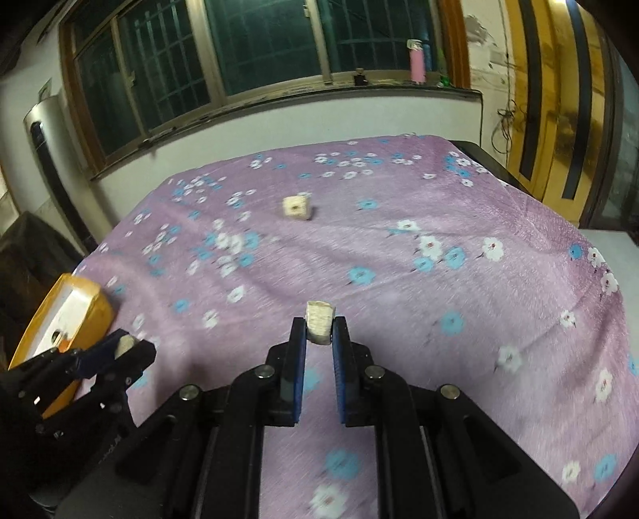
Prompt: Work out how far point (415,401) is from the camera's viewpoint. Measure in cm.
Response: 6.7 centimeters

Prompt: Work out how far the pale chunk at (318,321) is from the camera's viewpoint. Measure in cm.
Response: 11.6 centimeters

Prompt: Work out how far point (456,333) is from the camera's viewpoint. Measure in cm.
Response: 16.0 centimeters

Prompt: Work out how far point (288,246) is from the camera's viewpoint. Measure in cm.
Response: 25.6 centimeters

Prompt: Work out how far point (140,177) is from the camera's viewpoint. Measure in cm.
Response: 127.1 centimeters

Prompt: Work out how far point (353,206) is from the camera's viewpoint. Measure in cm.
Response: 30.6 centimeters

